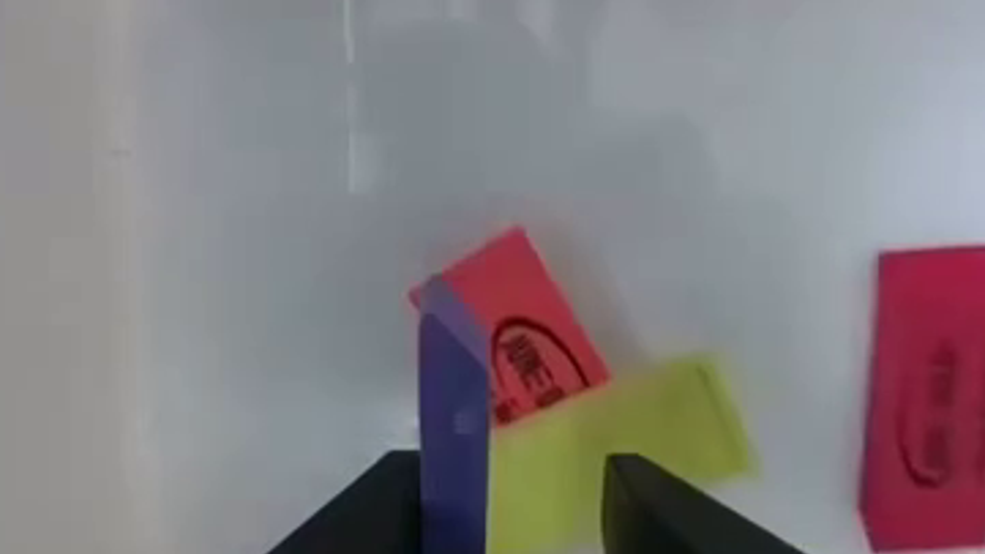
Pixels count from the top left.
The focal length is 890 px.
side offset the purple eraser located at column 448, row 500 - left by 1.0 centimetres
